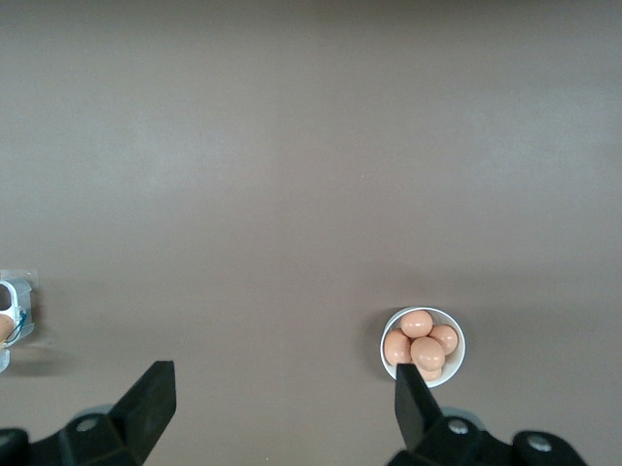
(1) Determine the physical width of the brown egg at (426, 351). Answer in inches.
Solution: I'd estimate 1.6 inches.
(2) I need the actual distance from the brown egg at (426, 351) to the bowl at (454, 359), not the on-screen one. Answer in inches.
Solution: My estimate is 2.3 inches.
